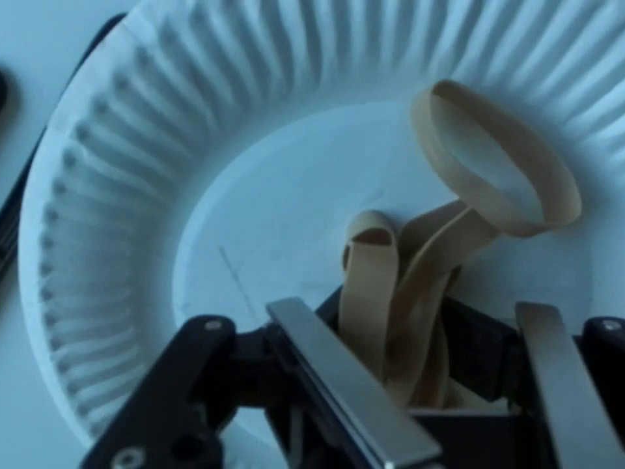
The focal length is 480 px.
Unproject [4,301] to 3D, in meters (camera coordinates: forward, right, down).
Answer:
(0.172, -0.114, 0.025)

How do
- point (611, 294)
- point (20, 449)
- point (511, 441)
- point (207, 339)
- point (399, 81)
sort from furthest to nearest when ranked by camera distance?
point (20, 449) > point (611, 294) > point (399, 81) > point (207, 339) > point (511, 441)

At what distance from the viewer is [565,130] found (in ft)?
0.46

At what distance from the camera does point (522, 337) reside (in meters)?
0.11

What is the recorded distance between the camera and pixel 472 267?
0.512 feet

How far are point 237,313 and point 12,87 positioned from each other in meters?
0.10

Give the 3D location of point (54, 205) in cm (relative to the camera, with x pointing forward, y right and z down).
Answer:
(14.0, -7.7, -0.9)

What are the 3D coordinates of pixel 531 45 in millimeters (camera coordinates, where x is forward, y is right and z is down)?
(128, 57, -50)

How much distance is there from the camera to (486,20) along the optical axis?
0.13 m

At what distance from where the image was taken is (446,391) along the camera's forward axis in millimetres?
129

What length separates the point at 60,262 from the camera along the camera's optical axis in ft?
0.49

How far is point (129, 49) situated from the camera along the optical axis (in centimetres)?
12.7

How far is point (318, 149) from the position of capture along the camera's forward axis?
143 millimetres

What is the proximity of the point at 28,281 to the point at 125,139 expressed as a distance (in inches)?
2.14

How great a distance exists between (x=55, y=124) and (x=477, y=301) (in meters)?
0.14

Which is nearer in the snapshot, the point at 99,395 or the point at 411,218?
the point at 411,218

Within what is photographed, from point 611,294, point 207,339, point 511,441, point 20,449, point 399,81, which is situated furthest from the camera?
point 20,449

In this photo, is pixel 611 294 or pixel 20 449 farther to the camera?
pixel 20 449

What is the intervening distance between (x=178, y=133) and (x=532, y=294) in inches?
4.90

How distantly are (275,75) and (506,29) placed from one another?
2.46 inches

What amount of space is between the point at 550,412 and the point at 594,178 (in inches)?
3.37

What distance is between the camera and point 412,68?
13.3cm

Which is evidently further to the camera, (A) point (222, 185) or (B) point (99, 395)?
(B) point (99, 395)
